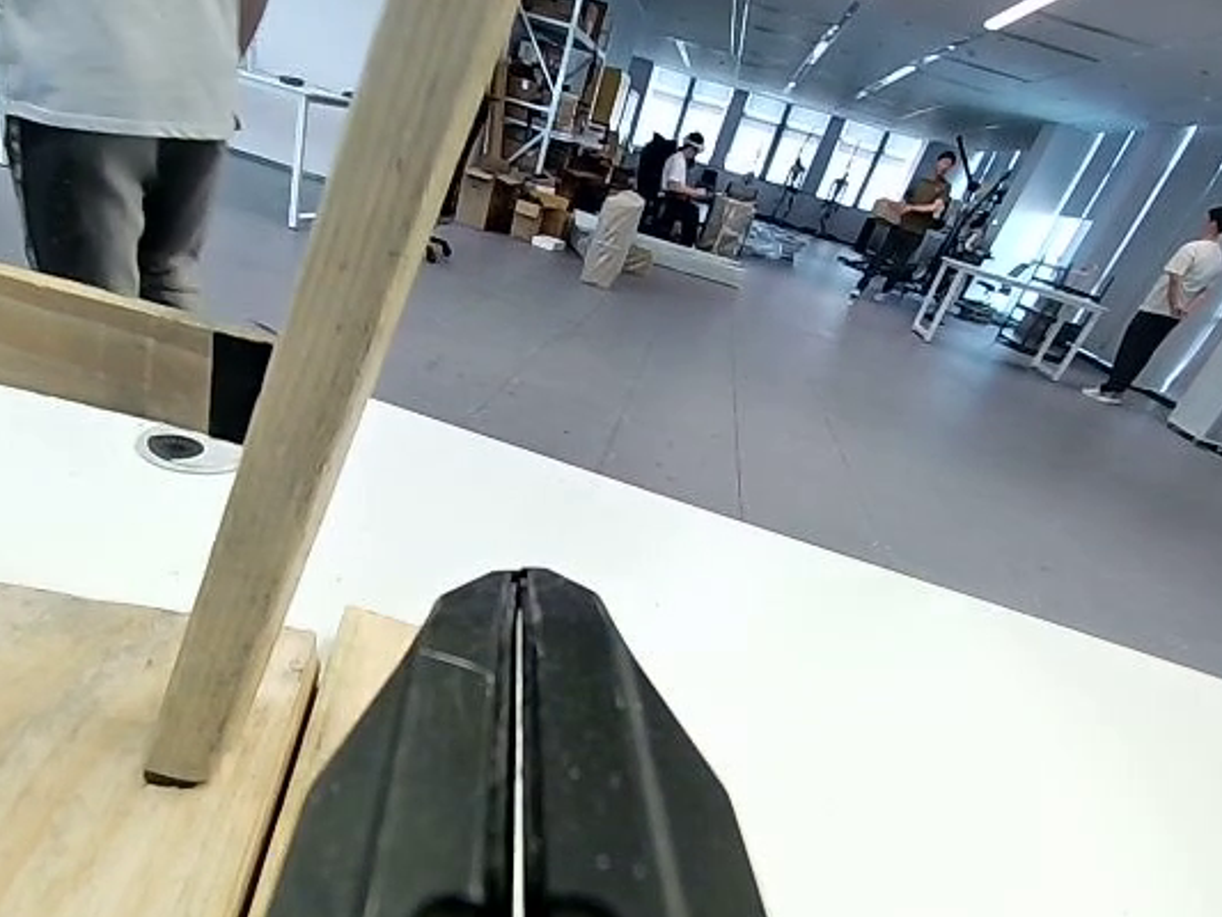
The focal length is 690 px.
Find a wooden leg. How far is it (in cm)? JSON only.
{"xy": [452, 1], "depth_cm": 11.2}
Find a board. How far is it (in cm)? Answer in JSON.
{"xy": [5, 895], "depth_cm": 15.2}
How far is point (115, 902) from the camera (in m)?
0.158
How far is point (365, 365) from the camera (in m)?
0.140
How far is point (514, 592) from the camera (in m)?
0.087
